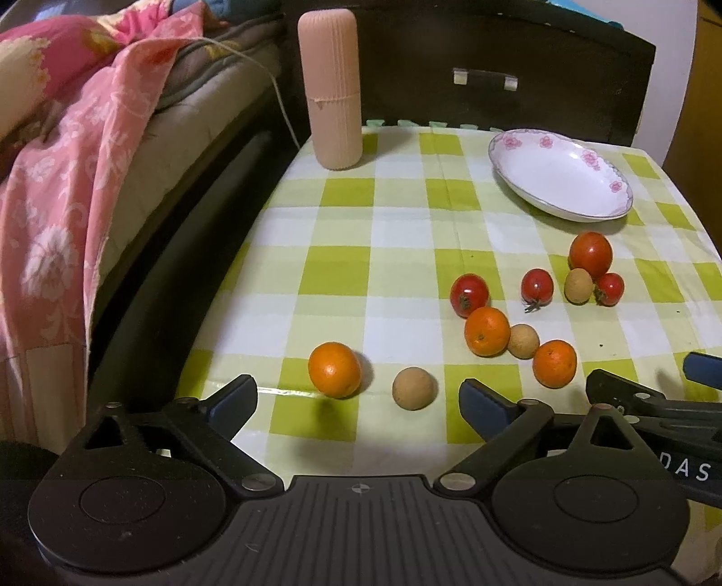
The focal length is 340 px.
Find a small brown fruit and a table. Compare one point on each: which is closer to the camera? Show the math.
Small brown fruit: at (414, 388), depth ≈ 19.9 cm
Table: at (388, 226), depth ≈ 31.6 cm
Depths: 19.9 < 31.6
Closer: small brown fruit
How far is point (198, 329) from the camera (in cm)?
25.6
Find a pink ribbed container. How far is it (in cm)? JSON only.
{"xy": [334, 90], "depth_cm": 29.3}
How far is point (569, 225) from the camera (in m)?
0.31
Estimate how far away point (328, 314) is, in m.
0.26
